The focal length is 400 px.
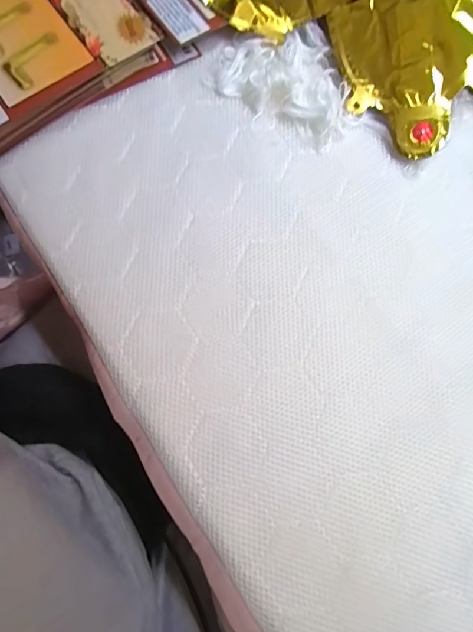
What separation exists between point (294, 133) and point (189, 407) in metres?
0.23

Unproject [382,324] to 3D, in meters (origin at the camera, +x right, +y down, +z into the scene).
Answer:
(0.106, 0.006, 0.289)

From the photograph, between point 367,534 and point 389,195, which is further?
point 389,195

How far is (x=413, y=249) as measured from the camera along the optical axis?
1.003ft

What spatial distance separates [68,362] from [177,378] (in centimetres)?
25.2

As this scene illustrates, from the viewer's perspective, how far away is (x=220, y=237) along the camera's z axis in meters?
0.30

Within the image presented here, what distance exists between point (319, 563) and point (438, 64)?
1.215ft

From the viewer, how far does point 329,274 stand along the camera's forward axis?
29.7 cm

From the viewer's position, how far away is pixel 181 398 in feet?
0.89

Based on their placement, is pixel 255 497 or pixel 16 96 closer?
pixel 255 497

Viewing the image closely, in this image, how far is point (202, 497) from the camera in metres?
0.26

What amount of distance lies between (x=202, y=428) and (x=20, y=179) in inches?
9.18

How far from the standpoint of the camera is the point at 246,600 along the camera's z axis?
0.811 ft

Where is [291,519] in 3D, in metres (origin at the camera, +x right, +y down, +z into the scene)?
(0.035, 0.131, 0.256)

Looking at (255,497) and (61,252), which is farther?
(61,252)

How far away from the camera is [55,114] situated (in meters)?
0.31

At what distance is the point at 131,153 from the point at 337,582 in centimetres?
33.2

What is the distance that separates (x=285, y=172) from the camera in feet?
1.03

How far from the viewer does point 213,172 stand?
12.31 inches

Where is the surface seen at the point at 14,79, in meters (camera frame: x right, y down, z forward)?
(-0.166, -0.177, 0.298)

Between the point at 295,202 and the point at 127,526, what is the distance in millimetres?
325
